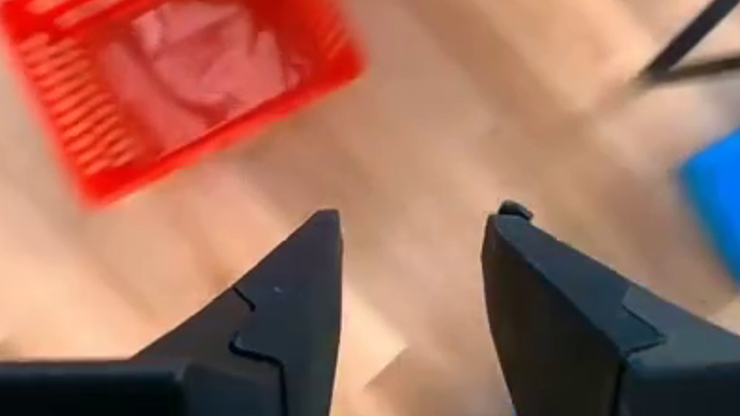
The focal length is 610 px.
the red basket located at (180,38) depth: 13 inches
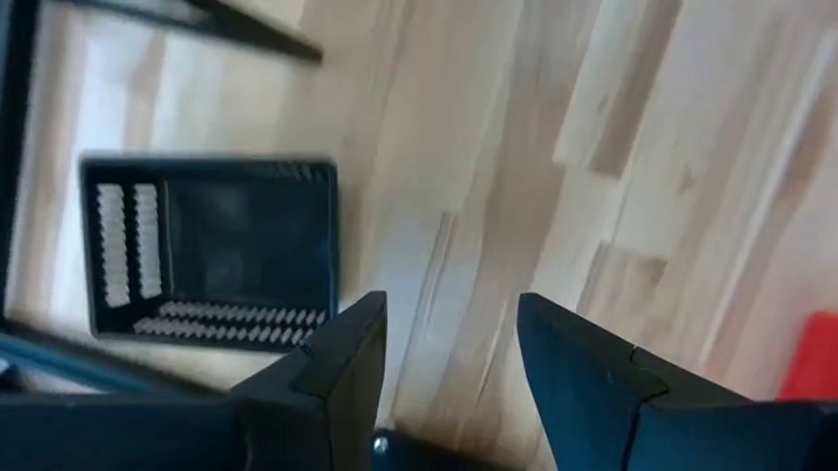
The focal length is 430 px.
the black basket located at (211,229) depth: 12 inches
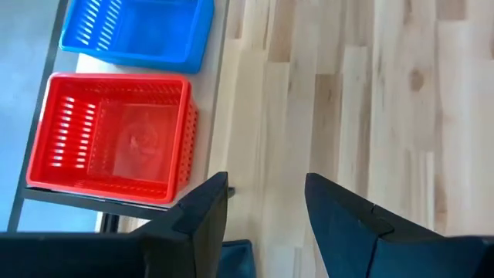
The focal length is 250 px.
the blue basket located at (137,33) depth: 13 inches
